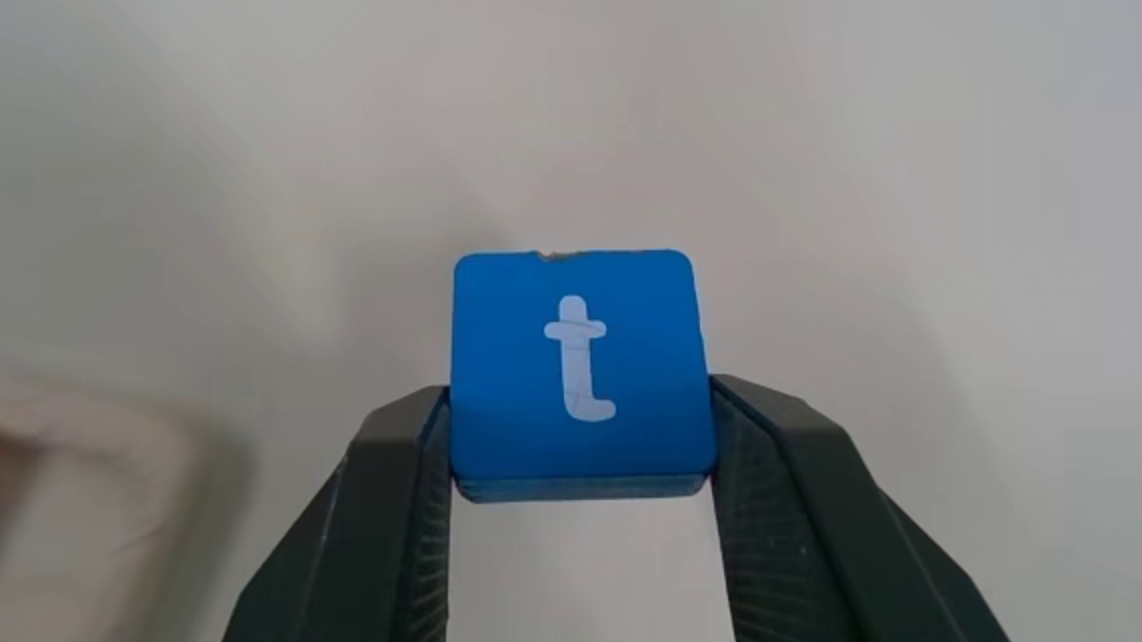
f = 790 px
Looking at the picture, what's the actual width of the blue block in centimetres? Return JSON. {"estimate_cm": 3.1}
